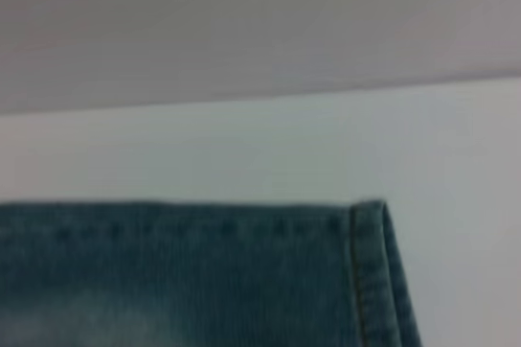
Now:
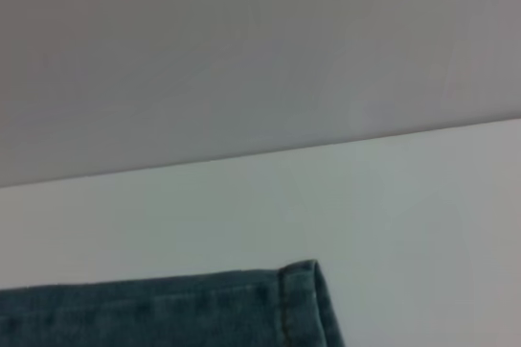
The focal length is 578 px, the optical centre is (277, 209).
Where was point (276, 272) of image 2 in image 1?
[348, 208]
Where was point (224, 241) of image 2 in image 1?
[301, 177]
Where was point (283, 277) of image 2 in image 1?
[355, 213]
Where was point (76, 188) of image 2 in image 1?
[169, 121]
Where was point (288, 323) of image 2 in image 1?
[356, 250]
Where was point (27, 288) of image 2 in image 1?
[128, 201]
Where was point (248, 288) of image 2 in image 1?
[322, 219]
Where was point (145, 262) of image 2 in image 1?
[230, 189]
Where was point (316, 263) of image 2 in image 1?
[385, 203]
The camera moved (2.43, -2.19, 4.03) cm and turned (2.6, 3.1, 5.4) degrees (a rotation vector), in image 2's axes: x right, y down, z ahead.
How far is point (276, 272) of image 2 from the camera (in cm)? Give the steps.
In image 1: (348, 208)
Lens distortion: small
Corrected for the turn = (348, 208) rotated by (-2.6, -3.1, -5.4) degrees = (317, 229)
Parallax in y = 229 - 272 = -43 px
Pixels from centre = 229 - 209 = 20 px
Depth = (focal length * move down - pixels from centre * move ahead) / parallax = (578 * (-2.19) - 20 * 4.03) / (-43) = (-1265.82 - 80.6) / (-43) = -1346.42 / (-43) = 31.3 cm
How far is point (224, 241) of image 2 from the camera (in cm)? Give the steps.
In image 1: (301, 177)
Lens distortion: small
Corrected for the turn = (301, 177) rotated by (-2.6, -3.1, -5.4) degrees = (268, 203)
Parallax in x = 268 - 224 = 44 px
Pixels from centre = 268 - 277 = -9 px
Depth = (focal length * move right - pixels from centre * move ahead) / parallax = (578 * 2.43 - (-9) * 4.03) / 44 = (1404.54 - (-36.27)) / 44 = 1440.81 / 44 = 32.7 cm
